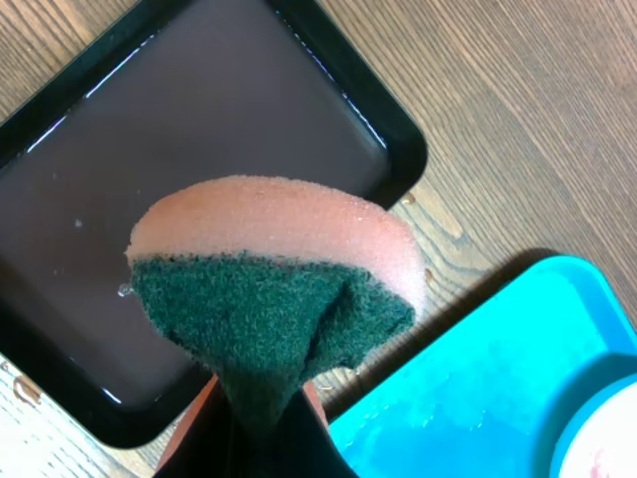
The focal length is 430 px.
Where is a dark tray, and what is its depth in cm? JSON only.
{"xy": [235, 130], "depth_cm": 28.8}
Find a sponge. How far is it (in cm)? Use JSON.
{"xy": [279, 284], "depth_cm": 6.7}
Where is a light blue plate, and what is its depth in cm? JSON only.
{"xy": [465, 417], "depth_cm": 33.5}
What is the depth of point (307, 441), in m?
0.063
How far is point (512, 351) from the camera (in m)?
0.337
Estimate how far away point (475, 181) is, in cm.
32.6
